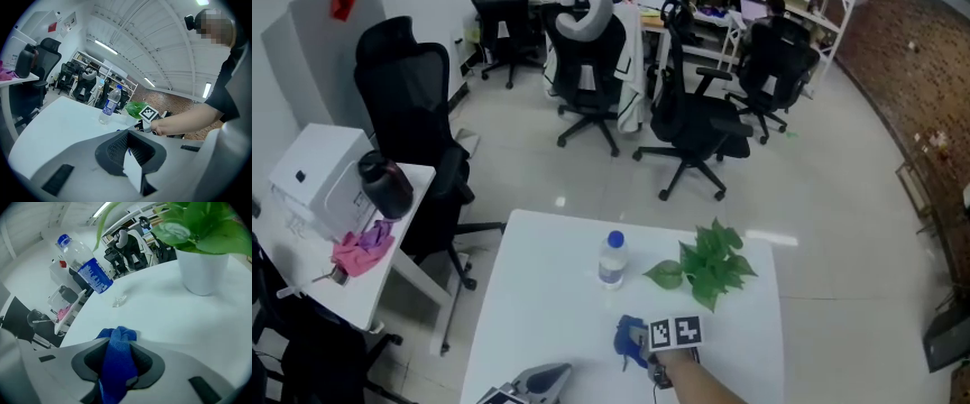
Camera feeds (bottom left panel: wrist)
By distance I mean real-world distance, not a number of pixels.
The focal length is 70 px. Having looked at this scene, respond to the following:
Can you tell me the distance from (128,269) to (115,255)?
107.9 cm

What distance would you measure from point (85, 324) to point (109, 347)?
21.3 cm

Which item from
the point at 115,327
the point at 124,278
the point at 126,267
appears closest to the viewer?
the point at 115,327

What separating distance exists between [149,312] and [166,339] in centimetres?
6.3

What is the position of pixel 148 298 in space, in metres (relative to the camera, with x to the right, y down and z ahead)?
(0.057, -0.011, 0.162)

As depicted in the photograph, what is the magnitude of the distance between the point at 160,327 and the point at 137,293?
0.119 meters

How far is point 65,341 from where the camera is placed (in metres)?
0.238

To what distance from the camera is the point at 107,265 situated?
2.508m

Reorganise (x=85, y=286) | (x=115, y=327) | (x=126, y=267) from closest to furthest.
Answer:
(x=115, y=327) → (x=85, y=286) → (x=126, y=267)

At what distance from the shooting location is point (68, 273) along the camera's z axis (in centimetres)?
101.6

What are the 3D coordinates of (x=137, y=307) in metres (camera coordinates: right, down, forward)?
(0.027, 0.011, 0.164)

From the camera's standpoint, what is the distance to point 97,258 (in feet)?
6.892

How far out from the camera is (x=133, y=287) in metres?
0.230

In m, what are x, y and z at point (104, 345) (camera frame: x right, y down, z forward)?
(-0.028, 0.059, 0.079)

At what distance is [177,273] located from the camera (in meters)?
0.162

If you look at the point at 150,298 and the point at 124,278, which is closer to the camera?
the point at 150,298

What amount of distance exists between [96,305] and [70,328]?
230 mm

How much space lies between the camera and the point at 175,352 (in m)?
0.070

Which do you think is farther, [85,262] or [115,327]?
[115,327]

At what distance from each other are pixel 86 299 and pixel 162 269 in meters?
1.397

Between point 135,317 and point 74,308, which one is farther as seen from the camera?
point 74,308

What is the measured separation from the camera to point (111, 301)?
18.4 centimetres

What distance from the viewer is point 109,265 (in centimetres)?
257.4
